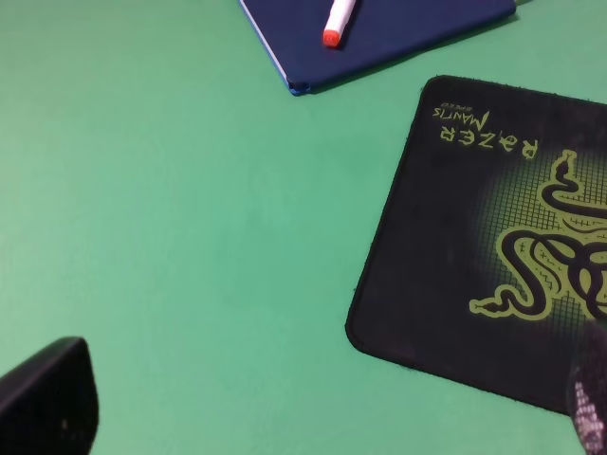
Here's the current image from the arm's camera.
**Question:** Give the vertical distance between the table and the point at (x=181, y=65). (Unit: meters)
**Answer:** Its height is 0.000m.

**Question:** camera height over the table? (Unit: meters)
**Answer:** The camera is at 0.358m.

